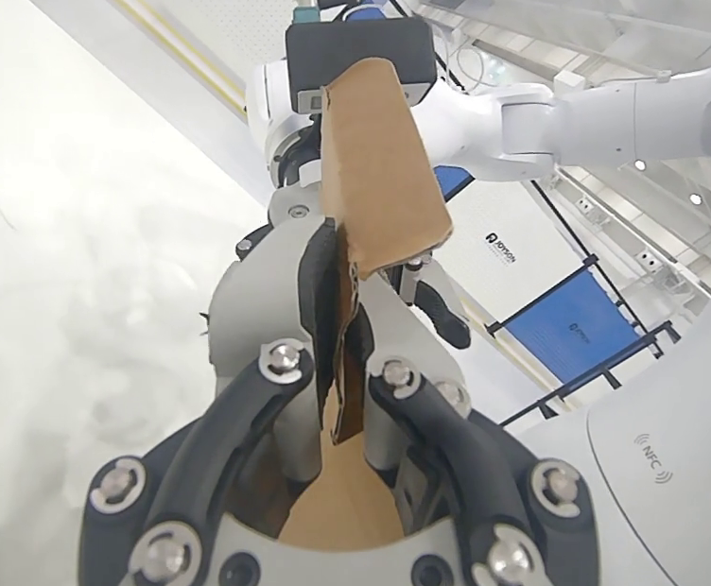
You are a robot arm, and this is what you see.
How far would I have to move to get from the surface at (653, 17) to the surface at (204, 144) in a straight line?
[a] 5.82 meters [b] 3.56 meters [c] 9.52 meters
[a]
Compute the depth of the surface at (693, 482) in camera coordinates.
[a] 0.12 meters [b] 0.32 meters [c] 0.19 meters
[b]
Tell me the distance between the camera and the surface at (8, 541).
[a] 0.20 meters [b] 0.11 meters [c] 0.67 meters [d] 0.37 meters
[a]
Tell me which of the surface at (653, 17) and the surface at (143, 7) sits nearer to the lens.
[a] the surface at (143, 7) [b] the surface at (653, 17)
[a]
Next: the surface at (160, 74) or the surface at (578, 272), which is closer to the camera?
[a] the surface at (578, 272) [b] the surface at (160, 74)
[b]
What is the Euclidean distance between the surface at (143, 7) and the surface at (693, 482)?
[a] 3.12 meters [b] 6.45 meters
[a]
How far is the surface at (204, 144) from me, looking through this camera?
[a] 2.17 meters [b] 4.65 meters
[a]
How far from the surface at (160, 74) is the surface at (8, 541)?
[a] 2.57 meters [b] 3.72 meters [c] 5.37 meters [d] 1.77 meters
[a]
